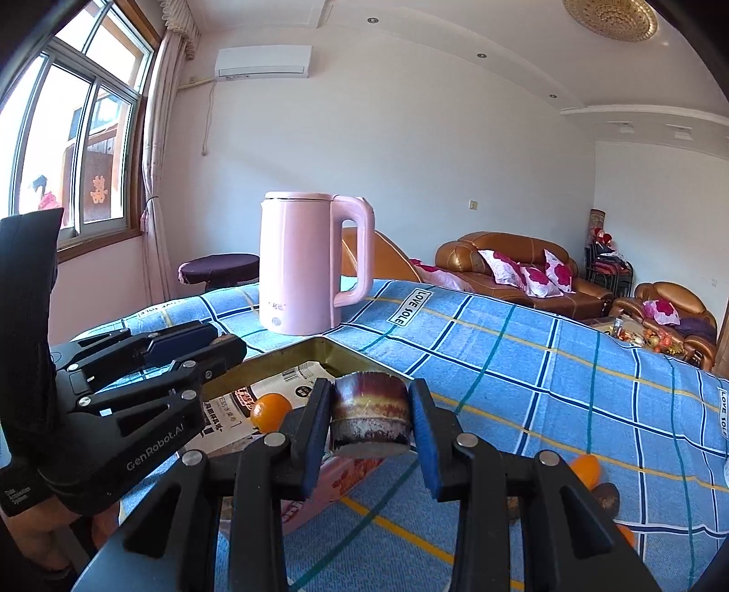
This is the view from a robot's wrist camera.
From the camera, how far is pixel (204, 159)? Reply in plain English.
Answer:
Pixel (204, 159) is at a depth of 172.7cm.
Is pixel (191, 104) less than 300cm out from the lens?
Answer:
Yes
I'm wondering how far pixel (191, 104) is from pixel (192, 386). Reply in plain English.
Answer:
The segment joining pixel (192, 386) and pixel (191, 104) has a length of 262.9cm.
